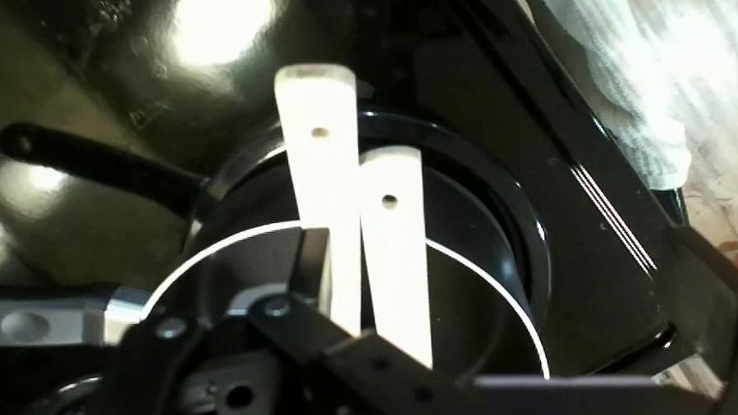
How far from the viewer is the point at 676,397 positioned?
93mm

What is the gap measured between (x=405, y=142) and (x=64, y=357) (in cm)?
28.9

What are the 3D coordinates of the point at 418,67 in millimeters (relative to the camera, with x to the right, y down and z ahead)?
(27, -77, 327)

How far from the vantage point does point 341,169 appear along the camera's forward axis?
207mm

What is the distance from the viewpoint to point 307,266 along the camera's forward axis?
0.135 m

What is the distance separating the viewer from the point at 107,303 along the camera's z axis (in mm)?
308

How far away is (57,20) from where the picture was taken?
1.081ft

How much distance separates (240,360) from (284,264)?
266 millimetres

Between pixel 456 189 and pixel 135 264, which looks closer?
pixel 456 189

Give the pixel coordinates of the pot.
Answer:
[468,313]

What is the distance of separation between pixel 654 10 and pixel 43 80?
112.8 cm

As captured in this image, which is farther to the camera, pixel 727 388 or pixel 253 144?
pixel 253 144

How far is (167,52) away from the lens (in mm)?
333

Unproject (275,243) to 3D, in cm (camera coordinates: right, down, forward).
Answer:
(-5.7, 2.2, 36.9)

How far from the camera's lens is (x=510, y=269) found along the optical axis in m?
0.304

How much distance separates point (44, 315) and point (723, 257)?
0.292 meters

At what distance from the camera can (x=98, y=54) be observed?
0.337 m

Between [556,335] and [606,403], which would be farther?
[556,335]
